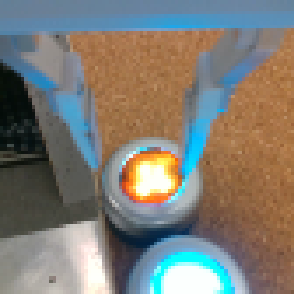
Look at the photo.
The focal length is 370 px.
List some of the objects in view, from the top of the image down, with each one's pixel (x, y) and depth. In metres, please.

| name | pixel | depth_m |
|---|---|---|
| black keyboard | [19, 127] | 1.677 |
| gray round container | [145, 222] | 0.221 |
| silver metal plate | [57, 260] | 0.681 |
| gray round container | [152, 260] | 0.203 |

